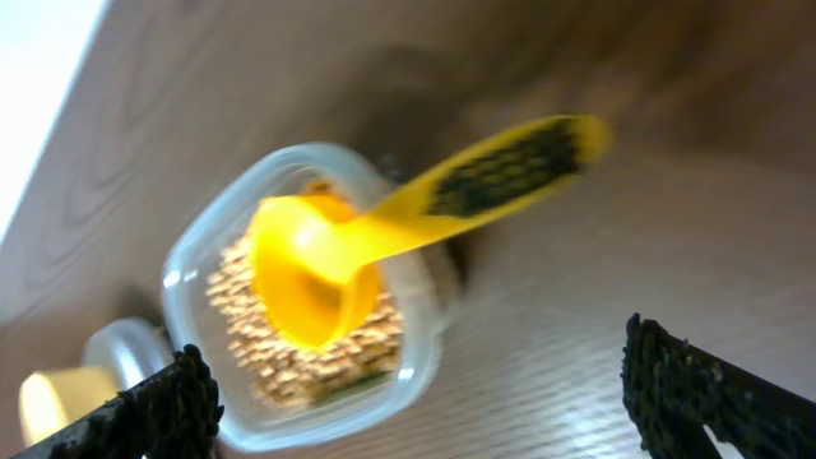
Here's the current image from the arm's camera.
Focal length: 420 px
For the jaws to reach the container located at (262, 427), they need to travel 0.072 m left, 0.107 m down and 0.075 m forward.
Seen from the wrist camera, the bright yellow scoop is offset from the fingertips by 0.035 m left.
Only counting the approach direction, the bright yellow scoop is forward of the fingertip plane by 0.080 m.
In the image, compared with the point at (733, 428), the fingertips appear higher.
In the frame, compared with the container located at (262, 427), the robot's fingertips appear higher.
